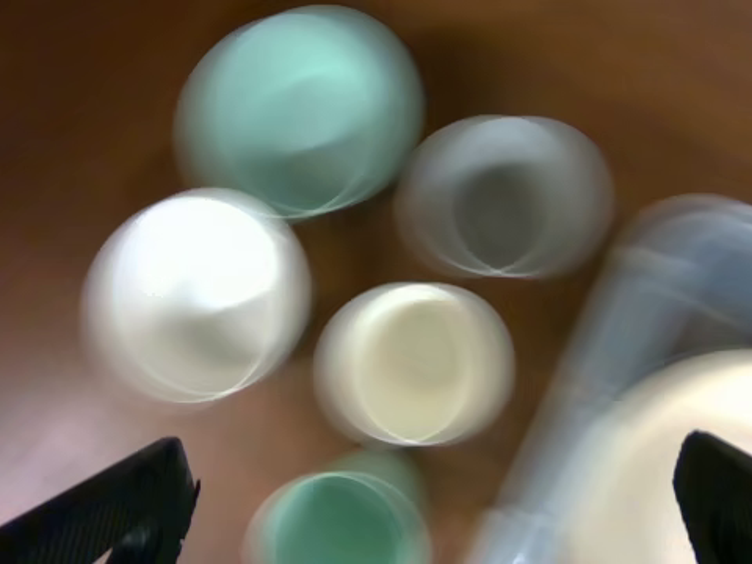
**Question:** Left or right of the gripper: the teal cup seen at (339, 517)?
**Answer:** Left.

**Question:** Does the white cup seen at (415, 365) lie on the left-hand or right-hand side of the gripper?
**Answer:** Left.

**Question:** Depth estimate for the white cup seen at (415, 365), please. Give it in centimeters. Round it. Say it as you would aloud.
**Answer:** Thirty-three centimetres.

